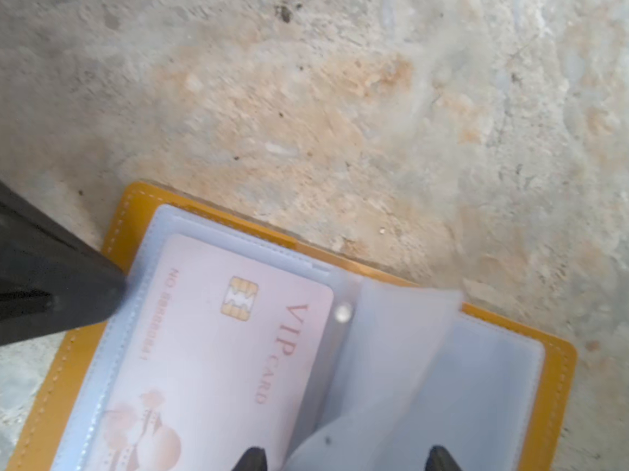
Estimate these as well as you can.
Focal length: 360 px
Q1. Toward which side of the picture must the mustard-yellow card holder located at [562, 377] be pushed to come into line with the gripper?
A1. left

Q2. Seen in the photo, is the mustard-yellow card holder located at [562, 377] positioned left or right of the pale pink credit card located at [220, 377]?
A2. right

